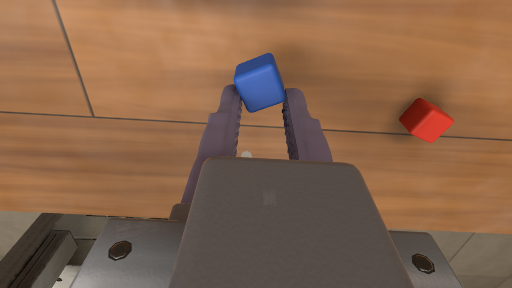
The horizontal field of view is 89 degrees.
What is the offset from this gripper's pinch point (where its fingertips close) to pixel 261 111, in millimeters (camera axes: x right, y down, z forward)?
(0, 2, 51)

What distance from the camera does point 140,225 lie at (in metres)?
0.062

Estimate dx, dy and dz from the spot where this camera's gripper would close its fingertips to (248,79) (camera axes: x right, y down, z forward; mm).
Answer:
(-8, -6, -27)

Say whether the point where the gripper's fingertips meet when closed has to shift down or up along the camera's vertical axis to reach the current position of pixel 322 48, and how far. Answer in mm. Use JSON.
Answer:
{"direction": "up", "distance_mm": 40}

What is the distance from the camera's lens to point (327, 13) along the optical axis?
6.87 inches

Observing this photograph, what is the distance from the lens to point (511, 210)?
28.5 cm

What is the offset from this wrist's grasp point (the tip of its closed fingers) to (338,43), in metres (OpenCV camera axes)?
(0.054, -0.043, 0.019)

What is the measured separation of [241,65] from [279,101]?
31 millimetres

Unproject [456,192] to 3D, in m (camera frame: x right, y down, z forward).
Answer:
(0.207, 0.050, 0.270)

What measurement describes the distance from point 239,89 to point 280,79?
0.079 ft

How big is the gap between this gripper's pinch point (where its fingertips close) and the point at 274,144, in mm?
78

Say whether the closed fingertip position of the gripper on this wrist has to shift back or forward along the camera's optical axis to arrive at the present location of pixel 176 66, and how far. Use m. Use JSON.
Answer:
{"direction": "forward", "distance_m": 0.030}

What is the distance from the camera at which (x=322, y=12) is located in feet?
0.571

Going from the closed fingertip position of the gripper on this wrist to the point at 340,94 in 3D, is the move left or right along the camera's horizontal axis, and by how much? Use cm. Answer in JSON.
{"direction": "right", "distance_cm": 6.3}

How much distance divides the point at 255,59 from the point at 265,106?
2.8 centimetres

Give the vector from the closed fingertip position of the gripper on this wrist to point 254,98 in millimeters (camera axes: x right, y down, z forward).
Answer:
(-5, 3, -20)

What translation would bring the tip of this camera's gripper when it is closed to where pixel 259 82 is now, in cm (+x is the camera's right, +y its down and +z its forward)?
(-0.2, -0.4, -2.6)

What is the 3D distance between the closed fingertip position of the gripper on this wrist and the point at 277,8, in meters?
0.062

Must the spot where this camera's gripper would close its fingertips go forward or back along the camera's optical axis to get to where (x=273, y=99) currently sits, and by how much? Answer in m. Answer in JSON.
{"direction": "back", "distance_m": 0.020}

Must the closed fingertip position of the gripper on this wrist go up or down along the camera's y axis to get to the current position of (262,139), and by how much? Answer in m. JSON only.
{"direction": "down", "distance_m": 0.025}
